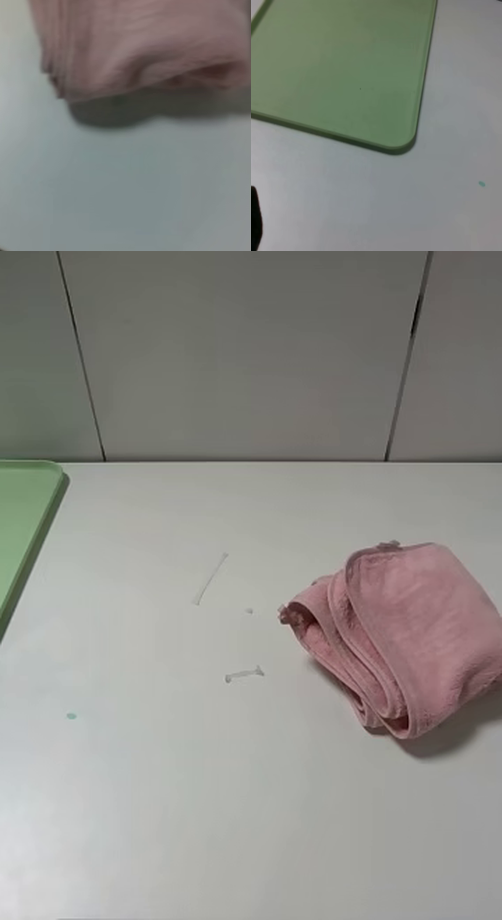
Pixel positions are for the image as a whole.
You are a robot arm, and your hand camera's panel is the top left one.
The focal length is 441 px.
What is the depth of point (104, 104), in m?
0.386
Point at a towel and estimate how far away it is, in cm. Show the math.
Pixel: (147, 39)
Edges: (41, 44), (249, 44)
Size in pixels = 249 - 41 = 208 px
Physical size ≈ 16.5 cm
Depth = focal length · physical size / size in pixels = 441 · 16.5 / 208 = 35.0 cm
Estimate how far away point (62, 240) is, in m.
0.364
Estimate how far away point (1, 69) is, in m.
0.400
